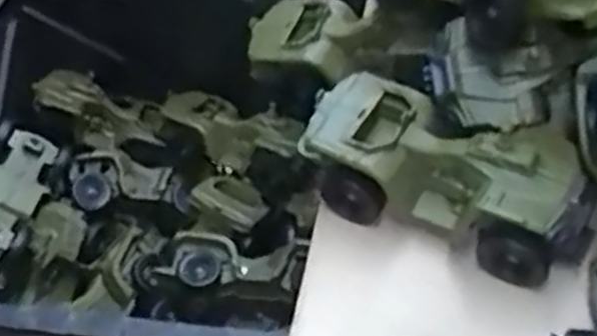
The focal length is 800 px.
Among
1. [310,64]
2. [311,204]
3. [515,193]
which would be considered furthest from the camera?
[311,204]

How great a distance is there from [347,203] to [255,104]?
1.217 ft

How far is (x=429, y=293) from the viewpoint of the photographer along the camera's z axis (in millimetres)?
523

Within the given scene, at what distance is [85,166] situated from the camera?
884 millimetres

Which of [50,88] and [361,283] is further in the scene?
[50,88]

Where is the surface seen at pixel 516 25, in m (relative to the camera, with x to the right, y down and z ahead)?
(0.130, -0.085, 0.479)

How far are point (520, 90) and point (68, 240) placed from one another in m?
0.520

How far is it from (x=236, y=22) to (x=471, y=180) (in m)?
0.404

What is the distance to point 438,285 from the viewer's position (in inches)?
20.78

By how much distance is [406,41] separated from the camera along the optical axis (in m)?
0.582

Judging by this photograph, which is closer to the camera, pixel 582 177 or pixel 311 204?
pixel 582 177

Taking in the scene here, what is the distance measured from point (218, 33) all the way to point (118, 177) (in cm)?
19.8

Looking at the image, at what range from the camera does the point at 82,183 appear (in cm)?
87.5

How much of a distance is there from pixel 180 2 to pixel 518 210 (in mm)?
500

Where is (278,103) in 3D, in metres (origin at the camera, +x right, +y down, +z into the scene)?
(-0.021, -0.071, 0.876)

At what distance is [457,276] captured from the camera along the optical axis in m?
0.530

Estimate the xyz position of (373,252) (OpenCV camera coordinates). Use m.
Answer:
(0.051, 0.058, 0.548)

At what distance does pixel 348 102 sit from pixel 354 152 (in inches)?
1.61

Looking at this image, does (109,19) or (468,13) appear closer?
(468,13)

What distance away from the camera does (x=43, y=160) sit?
853 mm

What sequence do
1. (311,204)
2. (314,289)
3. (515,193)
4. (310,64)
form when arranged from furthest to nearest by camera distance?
1. (311,204)
2. (310,64)
3. (314,289)
4. (515,193)

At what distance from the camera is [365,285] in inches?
20.81

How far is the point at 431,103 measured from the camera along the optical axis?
0.541 meters
